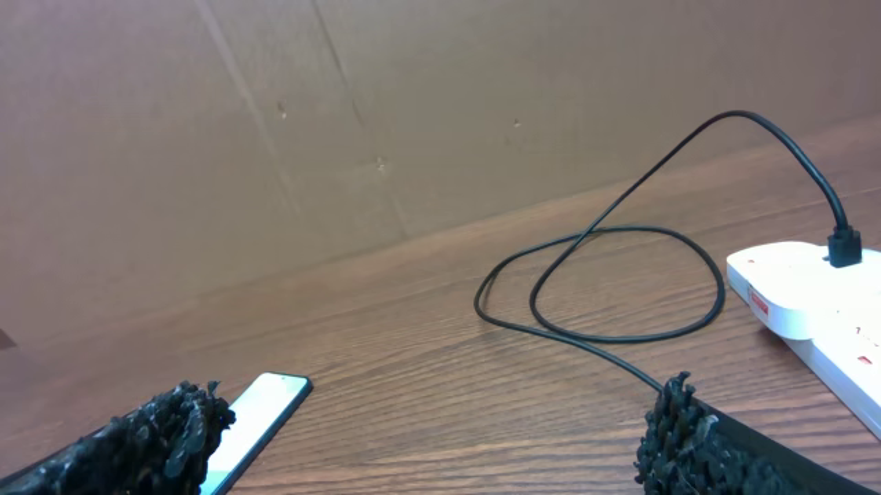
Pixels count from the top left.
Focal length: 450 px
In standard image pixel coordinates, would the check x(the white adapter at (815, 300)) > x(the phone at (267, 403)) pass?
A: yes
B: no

A

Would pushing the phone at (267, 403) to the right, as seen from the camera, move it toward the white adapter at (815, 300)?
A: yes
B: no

A

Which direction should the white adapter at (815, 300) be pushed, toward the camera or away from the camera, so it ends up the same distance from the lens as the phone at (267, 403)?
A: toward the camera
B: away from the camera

B

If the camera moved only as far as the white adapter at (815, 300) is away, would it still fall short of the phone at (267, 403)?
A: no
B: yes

B

